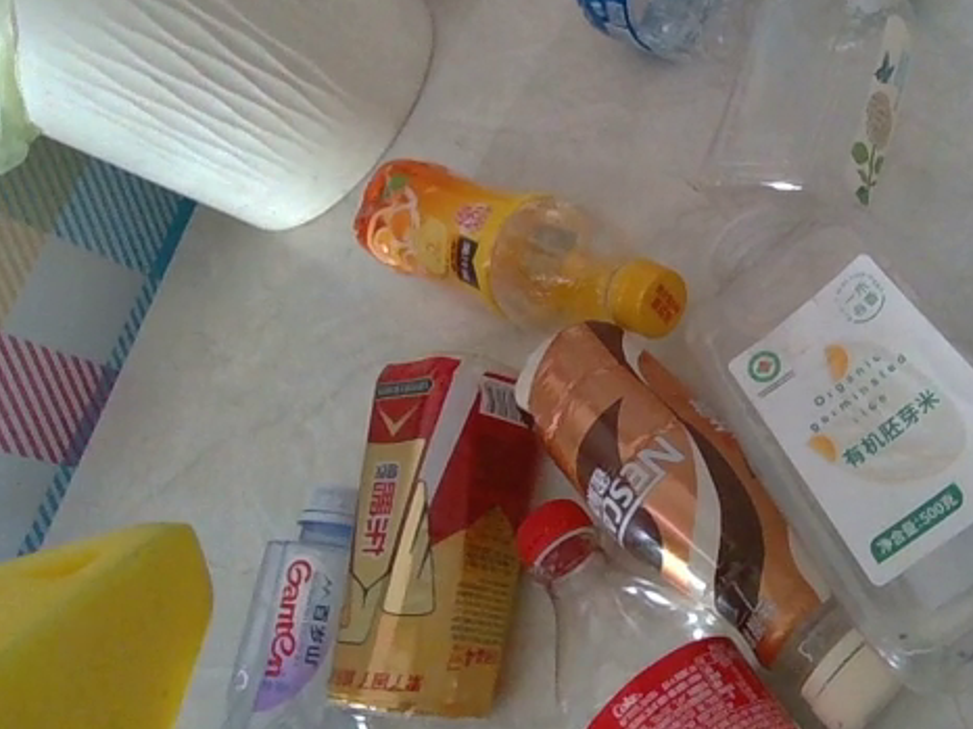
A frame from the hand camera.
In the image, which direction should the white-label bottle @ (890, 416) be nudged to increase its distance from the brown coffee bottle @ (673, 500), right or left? right
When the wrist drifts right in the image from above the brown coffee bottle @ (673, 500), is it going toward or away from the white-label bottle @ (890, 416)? toward
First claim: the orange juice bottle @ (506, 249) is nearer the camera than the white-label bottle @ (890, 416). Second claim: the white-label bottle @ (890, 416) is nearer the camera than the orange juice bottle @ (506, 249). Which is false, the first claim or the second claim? the first claim
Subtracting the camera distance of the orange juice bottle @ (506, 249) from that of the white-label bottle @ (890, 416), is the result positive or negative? negative
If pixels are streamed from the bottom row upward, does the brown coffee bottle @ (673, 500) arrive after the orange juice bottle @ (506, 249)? no
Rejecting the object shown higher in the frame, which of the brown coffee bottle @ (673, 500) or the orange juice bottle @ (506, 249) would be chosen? the brown coffee bottle
